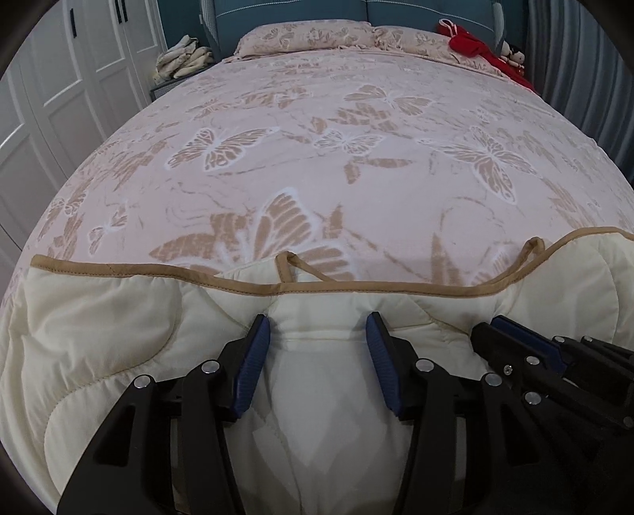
Which has the larger depth value, the surface at x=321, y=83 or the surface at x=472, y=182? Use a full sentence.
Between the surface at x=321, y=83 and the surface at x=472, y=182, the greater distance from the camera belongs to the surface at x=321, y=83.
How far back from the lens is the surface at x=380, y=82? Use a full sentence.
Judging by eye, the surface at x=380, y=82 is 38.5 cm from the camera.
What's the range from the camera to the surface at x=252, y=228? Use a full sentence.
The surface at x=252, y=228 has a depth from the camera of 16.2 cm.
the surface at x=490, y=306 vs the surface at x=434, y=220, which is further away
Use a full sentence.
Between the surface at x=434, y=220 and the surface at x=490, y=306, the one that lies farther from the camera is the surface at x=434, y=220.
What distance separates the surface at x=252, y=228 from the surface at x=321, y=83? Use a full sentence.
The Euclidean distance from the surface at x=252, y=228 to the surface at x=321, y=83 measures 38.7 cm.
